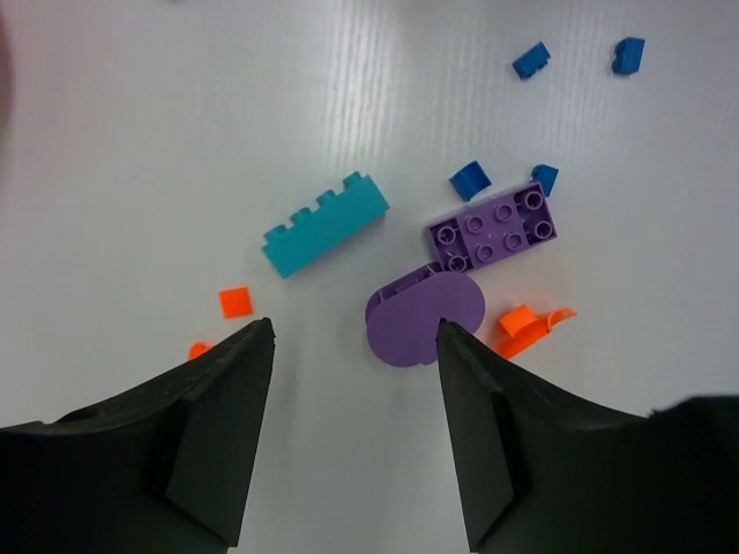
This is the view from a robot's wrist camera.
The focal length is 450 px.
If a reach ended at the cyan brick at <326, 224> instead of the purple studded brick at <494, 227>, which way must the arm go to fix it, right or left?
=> right
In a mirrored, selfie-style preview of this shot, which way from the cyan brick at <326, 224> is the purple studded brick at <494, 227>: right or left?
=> left
